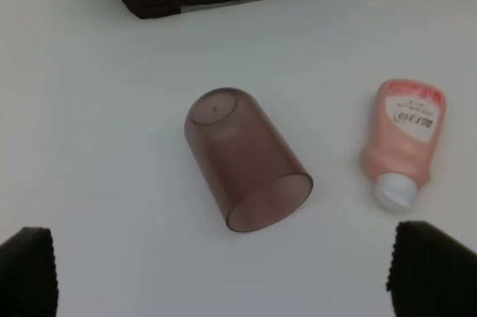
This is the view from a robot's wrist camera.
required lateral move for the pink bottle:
Right
